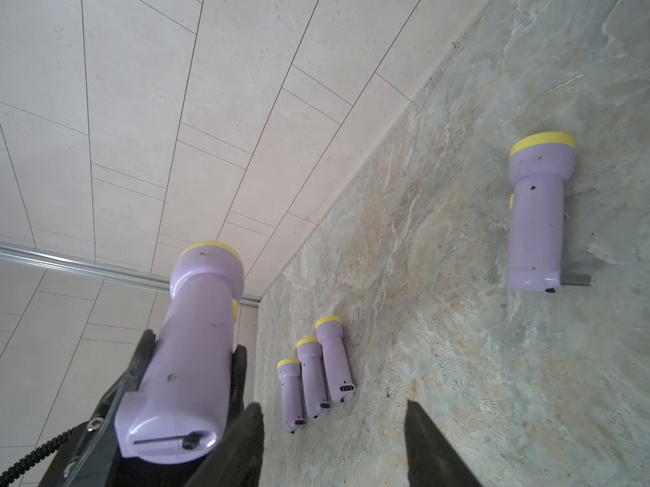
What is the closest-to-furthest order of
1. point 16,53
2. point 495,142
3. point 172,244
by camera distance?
point 495,142, point 16,53, point 172,244

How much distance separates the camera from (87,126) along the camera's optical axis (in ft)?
1.564

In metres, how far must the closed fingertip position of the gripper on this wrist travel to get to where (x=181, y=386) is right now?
0.062

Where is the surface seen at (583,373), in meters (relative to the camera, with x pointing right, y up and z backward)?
(0.196, -0.092, -0.198)

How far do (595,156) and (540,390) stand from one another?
0.623 feet

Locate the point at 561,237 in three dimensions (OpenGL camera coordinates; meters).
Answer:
(0.192, 0.004, -0.218)

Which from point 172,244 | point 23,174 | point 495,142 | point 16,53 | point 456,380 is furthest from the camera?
point 172,244

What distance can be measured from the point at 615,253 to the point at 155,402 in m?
0.307

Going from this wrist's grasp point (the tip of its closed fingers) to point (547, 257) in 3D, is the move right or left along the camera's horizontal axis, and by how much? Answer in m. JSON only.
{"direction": "right", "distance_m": 0.175}

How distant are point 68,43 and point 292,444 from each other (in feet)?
2.303

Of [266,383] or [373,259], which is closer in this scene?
[373,259]

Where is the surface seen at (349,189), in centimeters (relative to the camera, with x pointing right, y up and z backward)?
(5.4, 10.5, -59.2)

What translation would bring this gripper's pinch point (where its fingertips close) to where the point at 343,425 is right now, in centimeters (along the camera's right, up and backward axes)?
(2.7, -20.9, -31.7)

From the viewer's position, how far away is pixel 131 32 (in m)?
0.394

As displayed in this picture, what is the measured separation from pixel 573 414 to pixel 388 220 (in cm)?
30.9

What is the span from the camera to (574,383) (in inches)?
7.89

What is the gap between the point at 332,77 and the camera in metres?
0.455

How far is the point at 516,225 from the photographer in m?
0.235

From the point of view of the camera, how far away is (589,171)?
23.2cm

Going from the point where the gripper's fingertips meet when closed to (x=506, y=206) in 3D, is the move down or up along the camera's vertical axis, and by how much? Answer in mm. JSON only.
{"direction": "up", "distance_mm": 91}

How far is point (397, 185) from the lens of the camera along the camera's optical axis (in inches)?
17.76

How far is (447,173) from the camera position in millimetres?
368

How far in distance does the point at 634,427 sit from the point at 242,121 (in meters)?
0.567

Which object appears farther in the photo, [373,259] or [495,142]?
[373,259]

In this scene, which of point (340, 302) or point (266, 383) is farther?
point (266, 383)

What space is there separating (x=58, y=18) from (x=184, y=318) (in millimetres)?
478

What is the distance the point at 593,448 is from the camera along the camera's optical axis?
182 mm
